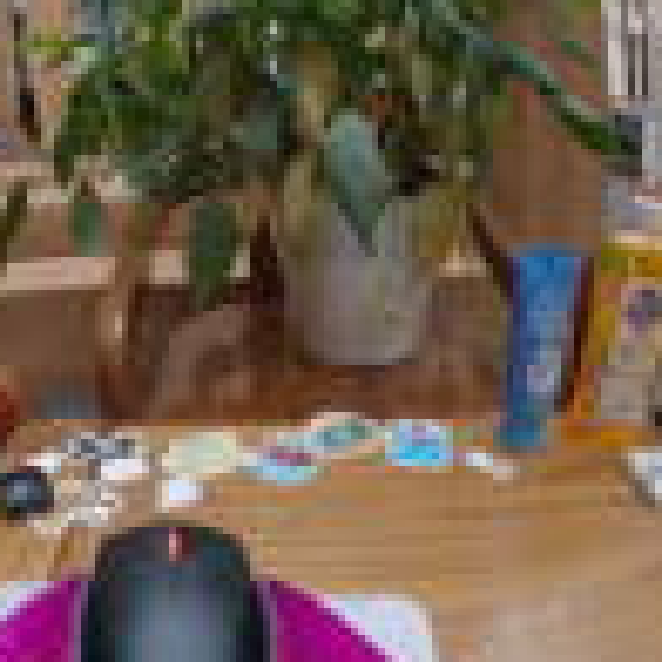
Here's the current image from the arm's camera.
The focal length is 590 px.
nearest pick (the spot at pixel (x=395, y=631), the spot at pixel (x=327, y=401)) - the spot at pixel (x=395, y=631)
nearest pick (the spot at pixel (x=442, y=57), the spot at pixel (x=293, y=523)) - the spot at pixel (x=293, y=523)
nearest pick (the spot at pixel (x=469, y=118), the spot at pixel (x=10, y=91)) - the spot at pixel (x=469, y=118)
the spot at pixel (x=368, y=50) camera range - 33.9 in
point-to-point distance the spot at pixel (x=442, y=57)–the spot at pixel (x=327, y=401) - 19.6 in
